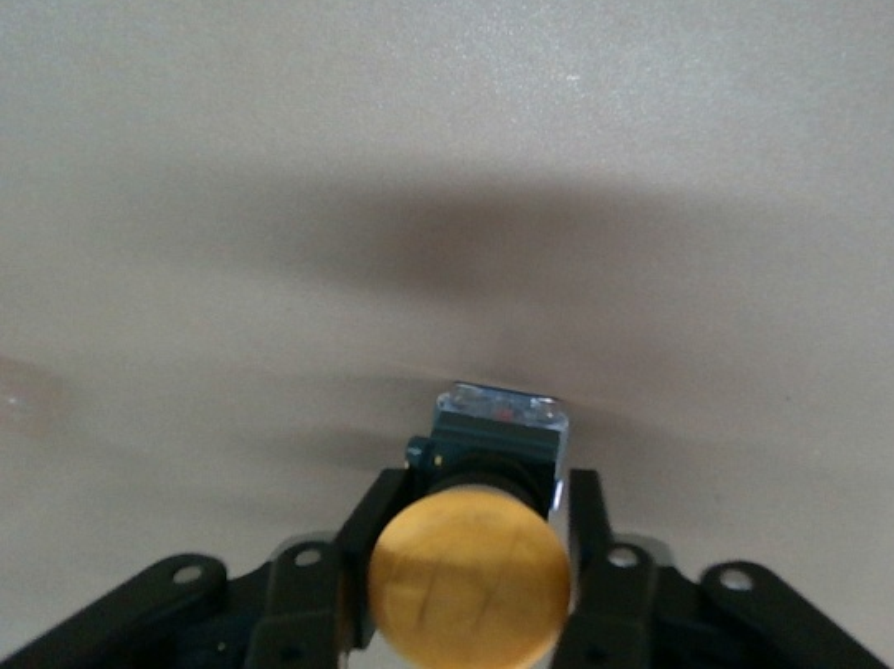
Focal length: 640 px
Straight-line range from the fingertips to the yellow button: five centimetres.
